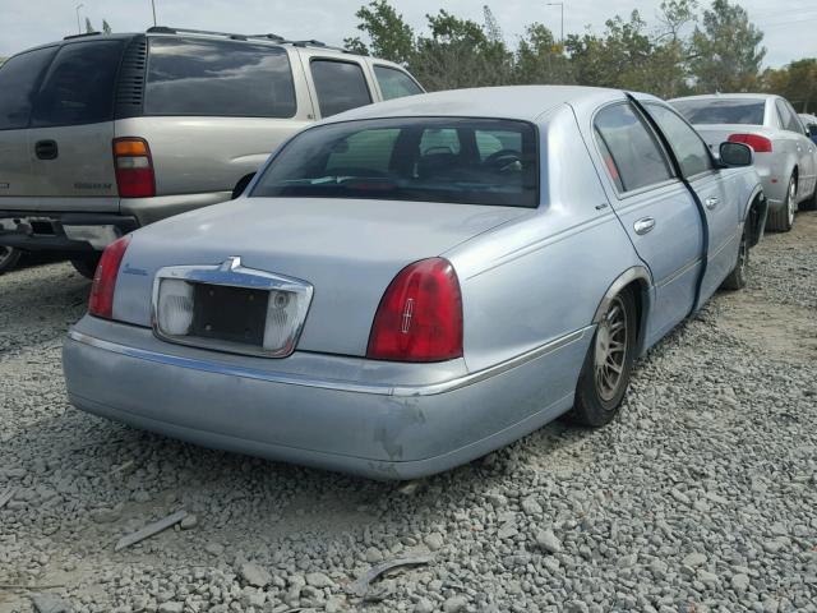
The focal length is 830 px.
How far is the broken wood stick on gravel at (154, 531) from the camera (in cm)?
273.7
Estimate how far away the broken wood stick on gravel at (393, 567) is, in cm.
248.7
